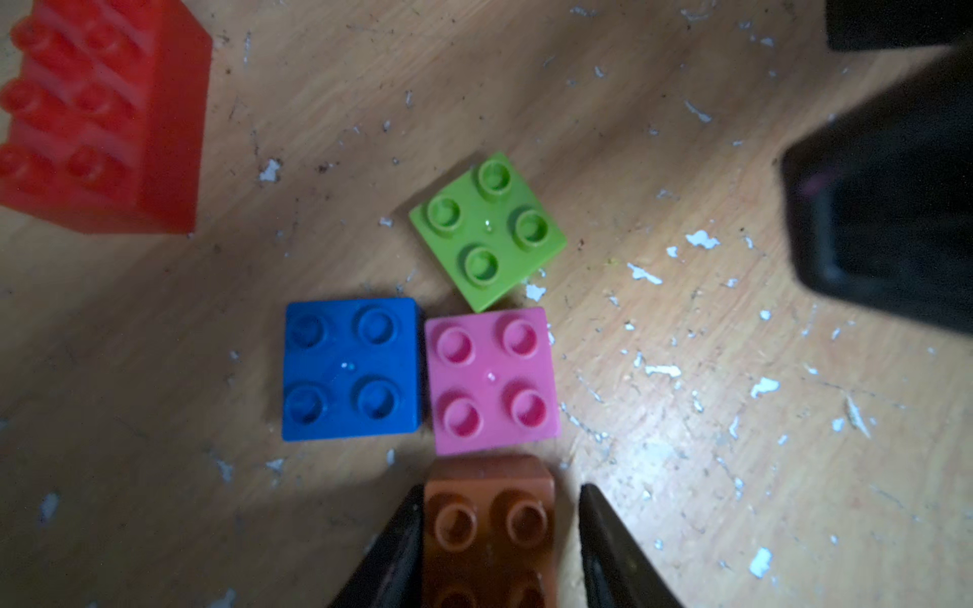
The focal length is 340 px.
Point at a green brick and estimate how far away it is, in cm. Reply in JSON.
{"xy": [491, 235], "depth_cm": 8.7}
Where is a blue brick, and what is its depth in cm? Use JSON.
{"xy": [352, 359], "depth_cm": 7.8}
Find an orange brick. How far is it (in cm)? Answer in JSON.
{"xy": [488, 539], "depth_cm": 7.5}
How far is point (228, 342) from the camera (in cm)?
9.6
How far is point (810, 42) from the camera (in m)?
0.130
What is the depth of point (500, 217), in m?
0.087
